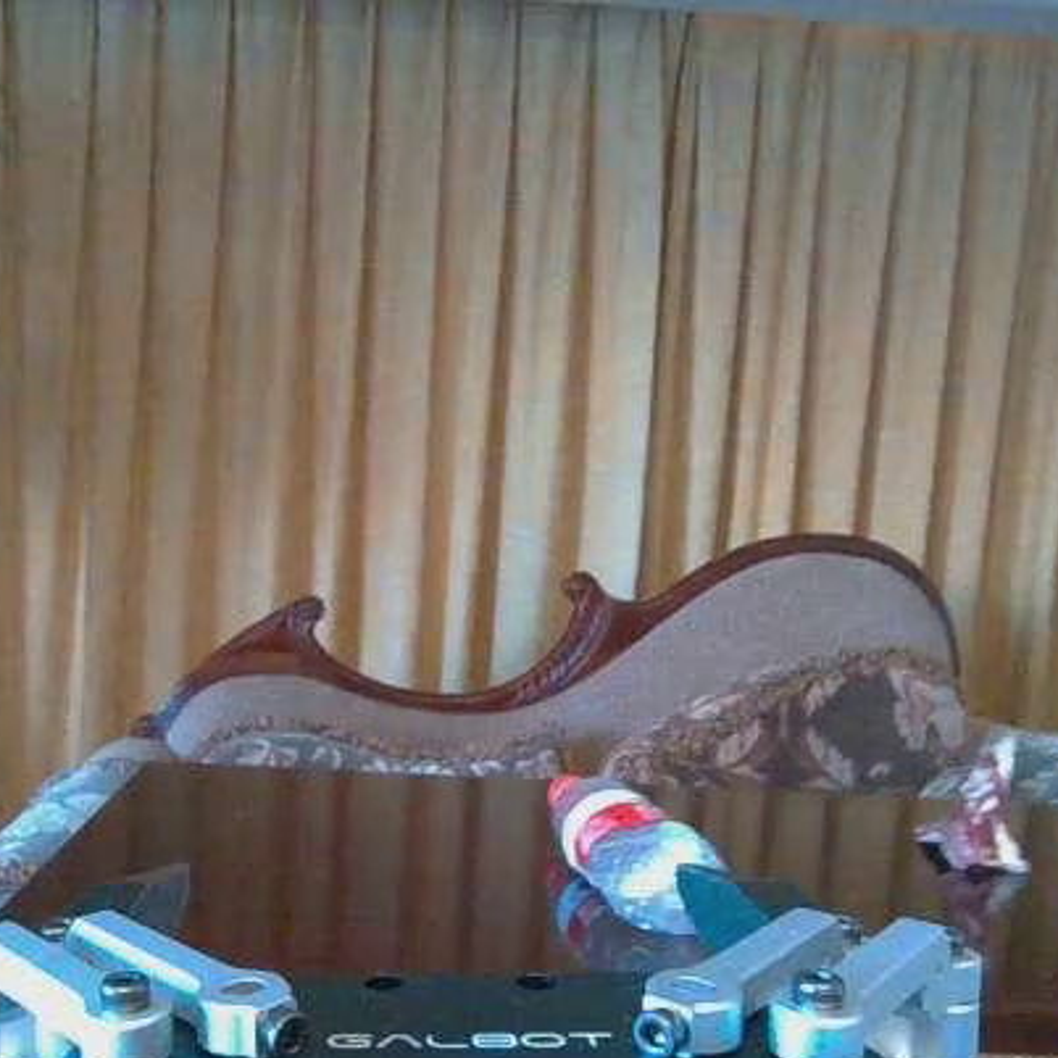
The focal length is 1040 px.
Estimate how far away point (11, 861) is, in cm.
127.6
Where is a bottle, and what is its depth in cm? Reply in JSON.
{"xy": [627, 848], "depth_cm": 62.9}
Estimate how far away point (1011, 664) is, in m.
2.745
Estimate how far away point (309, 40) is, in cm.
251.6
